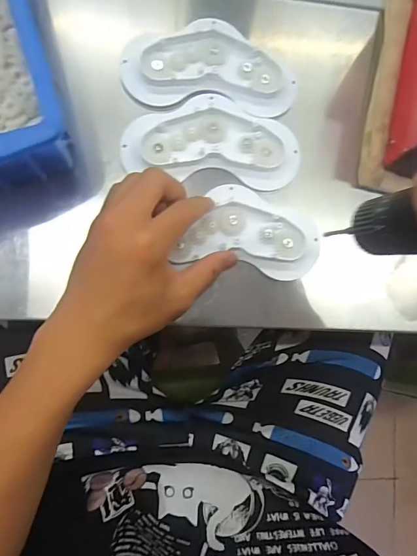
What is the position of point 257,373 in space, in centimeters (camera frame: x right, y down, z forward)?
(6.5, 12.8, 50.1)

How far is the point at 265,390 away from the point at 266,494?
0.479ft

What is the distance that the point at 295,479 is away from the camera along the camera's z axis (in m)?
0.44

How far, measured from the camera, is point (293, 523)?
13.07 inches

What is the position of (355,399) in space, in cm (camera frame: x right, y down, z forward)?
(18.4, 15.2, 47.1)

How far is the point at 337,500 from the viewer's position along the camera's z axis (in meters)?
0.47

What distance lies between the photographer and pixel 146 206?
10.25 inches

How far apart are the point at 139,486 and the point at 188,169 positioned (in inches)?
11.47

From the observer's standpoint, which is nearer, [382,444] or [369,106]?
[369,106]

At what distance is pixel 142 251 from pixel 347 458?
0.39m

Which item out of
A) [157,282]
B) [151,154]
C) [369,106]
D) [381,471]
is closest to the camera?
[157,282]

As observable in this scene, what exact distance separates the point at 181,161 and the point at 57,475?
0.33 m

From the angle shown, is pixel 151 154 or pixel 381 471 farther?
pixel 381 471

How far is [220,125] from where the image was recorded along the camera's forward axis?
0.32m

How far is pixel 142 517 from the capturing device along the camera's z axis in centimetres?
32.5

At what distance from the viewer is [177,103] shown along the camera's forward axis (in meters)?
0.32

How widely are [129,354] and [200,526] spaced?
0.689 feet

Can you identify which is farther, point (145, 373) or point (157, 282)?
point (145, 373)

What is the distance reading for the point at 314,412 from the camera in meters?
0.46

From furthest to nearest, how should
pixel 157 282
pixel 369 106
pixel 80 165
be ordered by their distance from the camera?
pixel 80 165 → pixel 369 106 → pixel 157 282

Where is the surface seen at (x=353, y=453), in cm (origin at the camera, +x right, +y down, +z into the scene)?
(18.3, 22.0, 47.1)

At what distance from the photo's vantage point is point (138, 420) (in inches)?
17.21

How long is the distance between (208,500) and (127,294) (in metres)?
0.22
